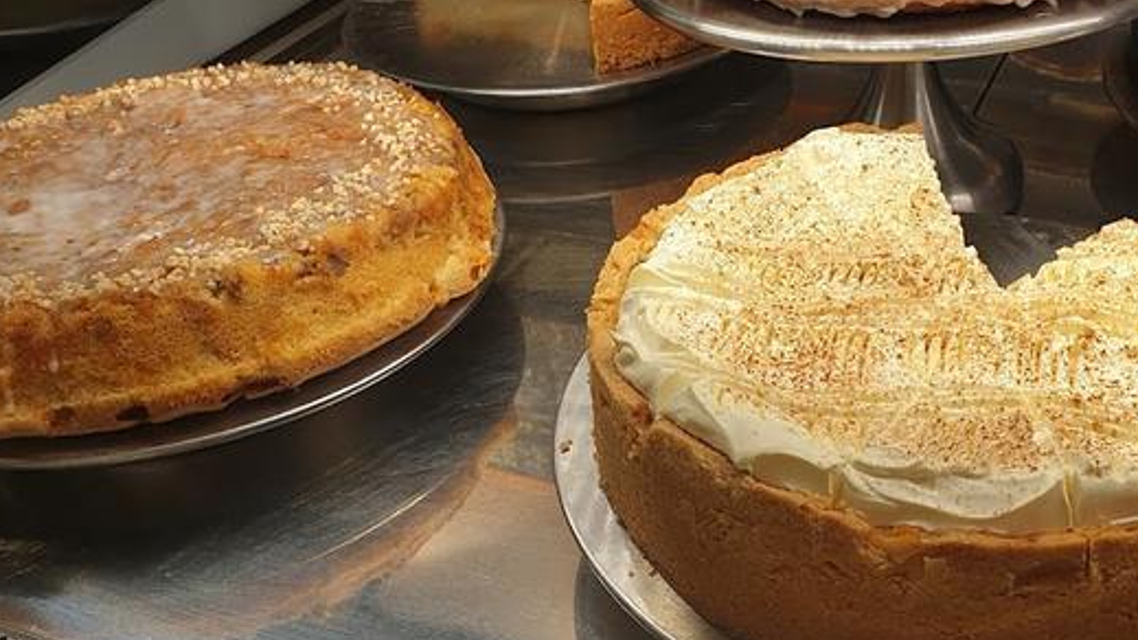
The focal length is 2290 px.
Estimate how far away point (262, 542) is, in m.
0.989
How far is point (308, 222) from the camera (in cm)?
102.5
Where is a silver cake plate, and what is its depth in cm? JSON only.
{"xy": [496, 47], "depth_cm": 132.9}
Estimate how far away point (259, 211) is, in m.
1.040
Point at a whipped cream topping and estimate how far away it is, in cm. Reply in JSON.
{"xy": [970, 360], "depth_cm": 83.0}
